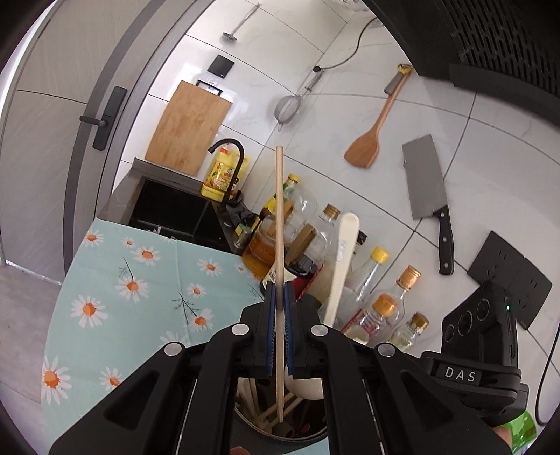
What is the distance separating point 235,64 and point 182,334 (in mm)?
970

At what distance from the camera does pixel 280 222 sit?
0.448ft

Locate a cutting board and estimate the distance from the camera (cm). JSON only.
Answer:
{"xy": [189, 128], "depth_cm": 75.9}

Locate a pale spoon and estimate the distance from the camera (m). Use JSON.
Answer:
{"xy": [341, 259], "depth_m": 0.165}

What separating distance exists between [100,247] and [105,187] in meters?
0.651

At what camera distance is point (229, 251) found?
62.8cm

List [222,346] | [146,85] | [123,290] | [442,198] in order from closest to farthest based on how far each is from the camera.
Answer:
[222,346] → [123,290] → [442,198] → [146,85]

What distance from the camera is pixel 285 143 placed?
0.829m

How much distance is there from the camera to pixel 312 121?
28.45 inches

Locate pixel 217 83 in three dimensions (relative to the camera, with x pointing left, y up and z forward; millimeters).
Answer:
(268, 633, 716)

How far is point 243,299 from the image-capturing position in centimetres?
45.2

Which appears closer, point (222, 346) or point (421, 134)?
point (222, 346)

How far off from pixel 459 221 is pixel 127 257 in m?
0.639

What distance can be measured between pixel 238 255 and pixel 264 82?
76.4cm

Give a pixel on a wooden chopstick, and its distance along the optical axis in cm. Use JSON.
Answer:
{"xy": [279, 217], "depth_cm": 13.7}

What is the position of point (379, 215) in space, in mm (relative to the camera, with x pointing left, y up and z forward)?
(-216, 41, 443)

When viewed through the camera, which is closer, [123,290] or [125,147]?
[123,290]

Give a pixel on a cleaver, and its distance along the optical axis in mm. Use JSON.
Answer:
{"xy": [429, 196], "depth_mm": 345}

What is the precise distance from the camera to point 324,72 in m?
0.750

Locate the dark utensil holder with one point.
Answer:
[298, 436]

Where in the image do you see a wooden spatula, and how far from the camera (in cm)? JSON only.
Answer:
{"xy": [373, 130], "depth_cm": 49.0}

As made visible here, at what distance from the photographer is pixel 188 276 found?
41.7 centimetres

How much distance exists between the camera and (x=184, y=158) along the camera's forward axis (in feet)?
2.681
